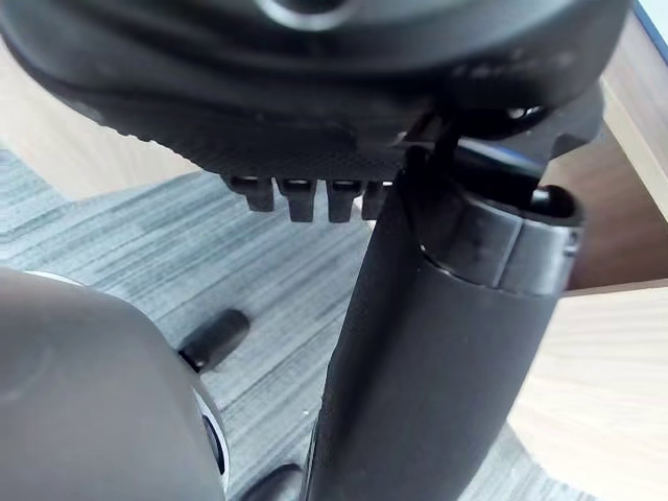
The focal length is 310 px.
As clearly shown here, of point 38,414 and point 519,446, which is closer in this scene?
point 38,414

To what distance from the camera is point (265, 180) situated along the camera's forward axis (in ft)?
0.36

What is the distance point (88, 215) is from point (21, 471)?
0.53 metres

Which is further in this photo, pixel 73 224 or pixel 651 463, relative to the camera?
pixel 73 224

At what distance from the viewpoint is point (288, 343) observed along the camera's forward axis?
588mm

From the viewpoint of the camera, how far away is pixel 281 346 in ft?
1.92

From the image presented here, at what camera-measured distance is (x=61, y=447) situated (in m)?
0.14

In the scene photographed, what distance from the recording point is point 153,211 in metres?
0.56

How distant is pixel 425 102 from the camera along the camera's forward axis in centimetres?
4.5

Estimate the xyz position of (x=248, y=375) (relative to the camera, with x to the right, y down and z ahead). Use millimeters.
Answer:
(-175, 193, 556)

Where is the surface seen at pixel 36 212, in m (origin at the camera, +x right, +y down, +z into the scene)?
(-0.502, -0.088, 0.498)

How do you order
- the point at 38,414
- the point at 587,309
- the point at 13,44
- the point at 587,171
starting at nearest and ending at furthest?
1. the point at 13,44
2. the point at 38,414
3. the point at 587,309
4. the point at 587,171

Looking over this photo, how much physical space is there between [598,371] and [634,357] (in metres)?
0.06

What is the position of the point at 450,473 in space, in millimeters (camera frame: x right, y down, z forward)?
(18, 35, 53)

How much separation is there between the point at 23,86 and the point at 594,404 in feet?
2.54

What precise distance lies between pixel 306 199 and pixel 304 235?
0.51 metres

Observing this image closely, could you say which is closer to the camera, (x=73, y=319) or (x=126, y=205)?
(x=73, y=319)

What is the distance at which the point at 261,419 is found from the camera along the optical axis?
21.62 inches

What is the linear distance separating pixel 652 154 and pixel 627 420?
0.36 metres

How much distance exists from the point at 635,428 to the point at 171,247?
75.9 centimetres

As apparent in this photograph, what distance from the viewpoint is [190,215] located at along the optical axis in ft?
1.89

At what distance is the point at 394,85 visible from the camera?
0.04m

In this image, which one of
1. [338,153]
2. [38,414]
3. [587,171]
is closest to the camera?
[338,153]
